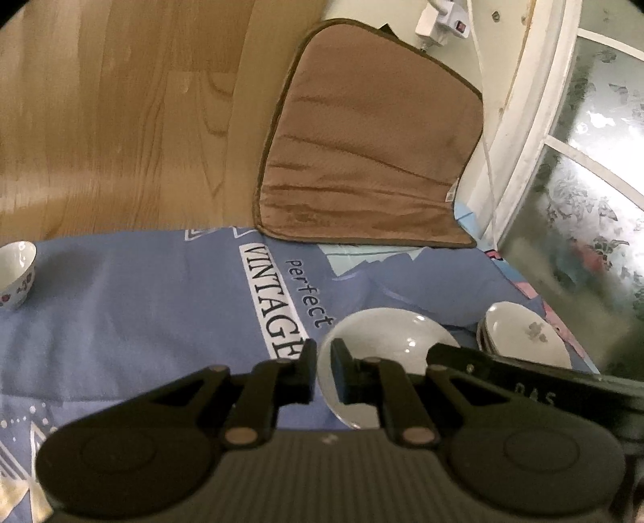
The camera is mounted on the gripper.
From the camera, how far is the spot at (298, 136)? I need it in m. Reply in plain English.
The range from the camera to the spot at (298, 136) is 0.346 m.
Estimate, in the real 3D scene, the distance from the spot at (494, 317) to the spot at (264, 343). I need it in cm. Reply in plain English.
Measured in 3D, the distance from the spot at (494, 317) to the spot at (264, 343) is 20.3 cm.
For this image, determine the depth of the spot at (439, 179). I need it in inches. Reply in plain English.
Seen from the camera, the spot at (439, 179) lies at a depth of 18.6 in.
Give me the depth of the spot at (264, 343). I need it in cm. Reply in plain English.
The distance from the camera to the spot at (264, 343) is 21.2 cm.
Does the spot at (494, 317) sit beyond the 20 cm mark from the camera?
yes
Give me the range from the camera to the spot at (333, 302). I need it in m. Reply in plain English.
The camera sees the spot at (333, 302) at a depth of 0.260 m.
